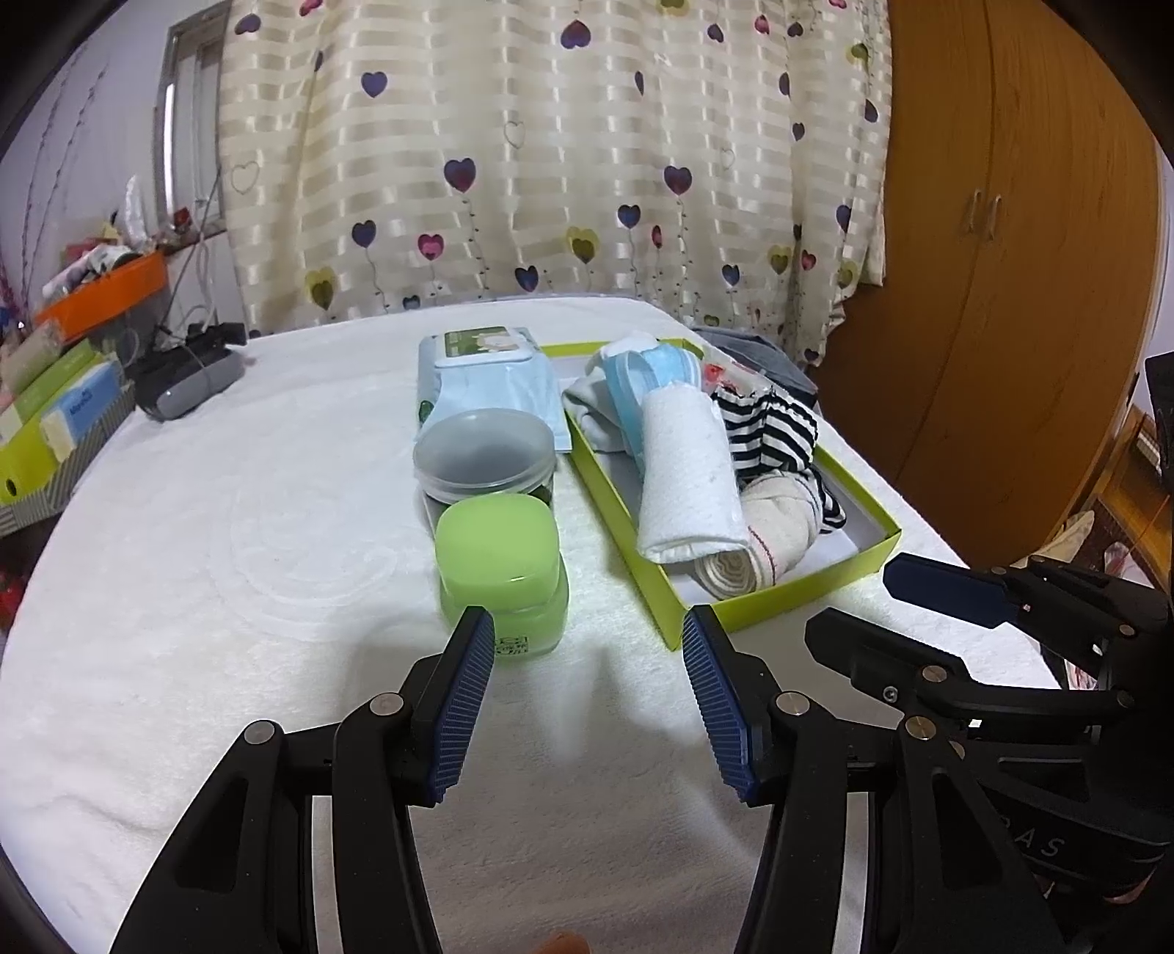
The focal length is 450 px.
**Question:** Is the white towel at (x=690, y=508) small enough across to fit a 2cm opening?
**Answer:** no

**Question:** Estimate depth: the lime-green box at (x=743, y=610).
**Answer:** Close to 19cm.

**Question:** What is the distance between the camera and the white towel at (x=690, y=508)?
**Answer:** Looks like 18cm.

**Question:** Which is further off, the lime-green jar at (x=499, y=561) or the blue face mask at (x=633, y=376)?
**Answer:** The blue face mask, by depth.

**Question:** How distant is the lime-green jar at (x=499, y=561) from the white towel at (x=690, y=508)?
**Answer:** Around 8cm, point to point.

